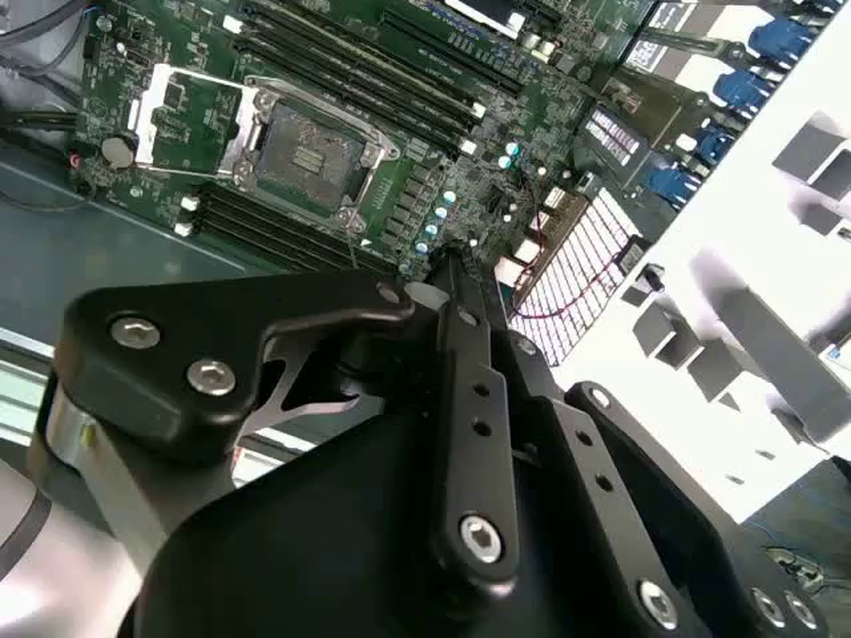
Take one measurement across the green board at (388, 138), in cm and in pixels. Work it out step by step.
True span ≈ 32.0 cm
Opposite edges: (76, 138), (572, 138)
Apparent span = 572 - 76 = 496 px
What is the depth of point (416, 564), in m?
0.065
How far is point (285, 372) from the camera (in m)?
0.099
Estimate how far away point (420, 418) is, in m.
0.093
